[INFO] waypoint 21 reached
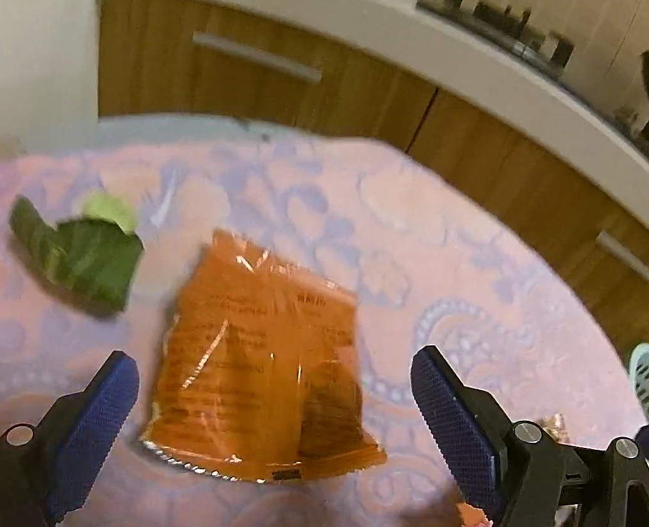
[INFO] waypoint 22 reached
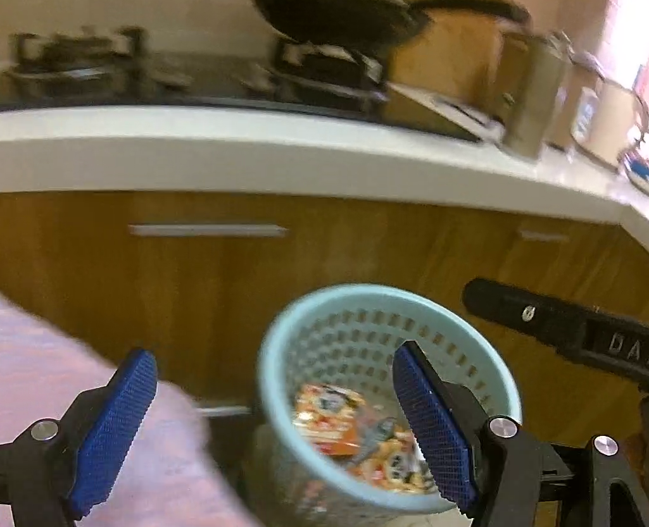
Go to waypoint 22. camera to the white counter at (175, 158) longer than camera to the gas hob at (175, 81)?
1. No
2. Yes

1. No

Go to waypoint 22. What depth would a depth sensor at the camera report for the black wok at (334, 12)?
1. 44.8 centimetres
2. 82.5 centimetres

1. 44.8 centimetres

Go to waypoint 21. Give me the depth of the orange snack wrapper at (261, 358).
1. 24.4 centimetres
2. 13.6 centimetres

2. 13.6 centimetres

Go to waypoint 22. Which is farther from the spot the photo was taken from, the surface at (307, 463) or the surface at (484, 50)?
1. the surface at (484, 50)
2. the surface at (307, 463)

1. the surface at (484, 50)

